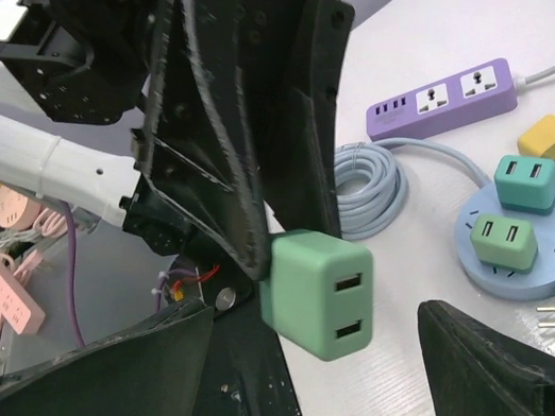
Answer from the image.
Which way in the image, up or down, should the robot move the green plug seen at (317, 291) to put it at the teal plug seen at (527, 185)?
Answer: up
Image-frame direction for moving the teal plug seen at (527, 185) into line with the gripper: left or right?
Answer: left
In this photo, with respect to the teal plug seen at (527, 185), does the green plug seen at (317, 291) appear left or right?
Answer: left
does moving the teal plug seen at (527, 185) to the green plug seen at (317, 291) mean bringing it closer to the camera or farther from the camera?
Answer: closer
